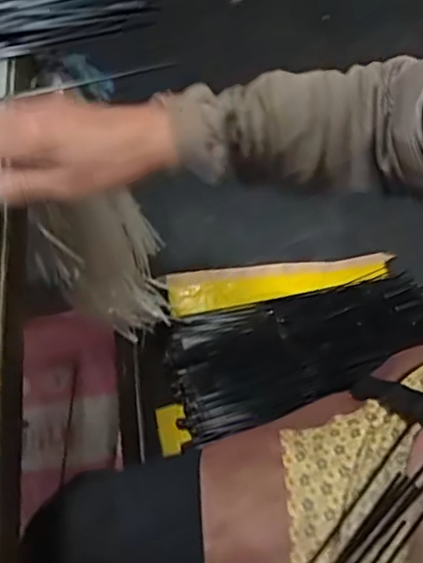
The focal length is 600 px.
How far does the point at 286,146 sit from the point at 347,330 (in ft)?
2.709

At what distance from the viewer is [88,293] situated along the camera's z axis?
3.461ft

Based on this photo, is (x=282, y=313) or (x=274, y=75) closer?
(x=274, y=75)

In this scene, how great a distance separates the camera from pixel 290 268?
1.367m

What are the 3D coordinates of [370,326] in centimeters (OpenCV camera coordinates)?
(31.9, 9.0, 119.0)

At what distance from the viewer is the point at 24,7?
62.0 centimetres

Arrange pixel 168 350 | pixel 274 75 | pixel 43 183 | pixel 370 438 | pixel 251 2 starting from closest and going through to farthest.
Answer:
pixel 43 183, pixel 274 75, pixel 370 438, pixel 168 350, pixel 251 2

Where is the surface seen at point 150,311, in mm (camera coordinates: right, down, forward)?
(-119, 58, 1170)

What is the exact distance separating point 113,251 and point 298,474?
28.29 inches

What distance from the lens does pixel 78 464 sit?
1.212 metres

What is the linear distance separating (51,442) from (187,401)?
298 millimetres

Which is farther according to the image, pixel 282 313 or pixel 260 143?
pixel 282 313

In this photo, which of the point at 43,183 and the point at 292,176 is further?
the point at 292,176

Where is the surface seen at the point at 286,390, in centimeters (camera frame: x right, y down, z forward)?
(14.0, 20.3, 111.7)

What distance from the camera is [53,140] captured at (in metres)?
0.392

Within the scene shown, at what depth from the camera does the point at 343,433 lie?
0.514m

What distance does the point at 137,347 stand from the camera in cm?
118.3

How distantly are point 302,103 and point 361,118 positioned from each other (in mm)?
47

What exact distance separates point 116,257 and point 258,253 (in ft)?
1.554

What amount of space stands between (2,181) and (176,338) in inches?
34.74

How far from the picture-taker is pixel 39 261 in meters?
1.035

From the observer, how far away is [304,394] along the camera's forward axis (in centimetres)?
111.2

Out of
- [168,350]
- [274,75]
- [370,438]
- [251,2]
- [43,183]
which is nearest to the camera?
[43,183]
